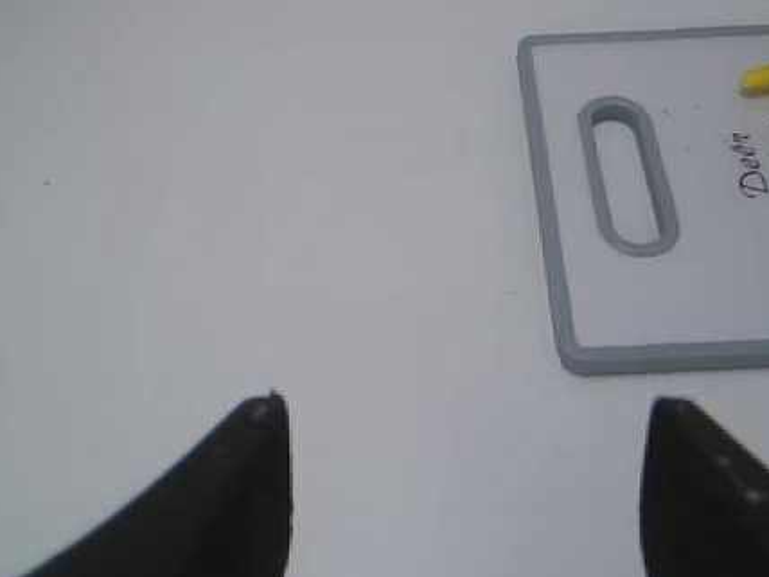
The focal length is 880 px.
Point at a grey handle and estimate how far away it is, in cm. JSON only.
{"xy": [611, 108], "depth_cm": 49.0}
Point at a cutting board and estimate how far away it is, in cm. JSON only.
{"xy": [726, 230], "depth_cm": 43.3}
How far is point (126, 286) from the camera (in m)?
0.423
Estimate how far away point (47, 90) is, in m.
0.513
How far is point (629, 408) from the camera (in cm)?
38.0
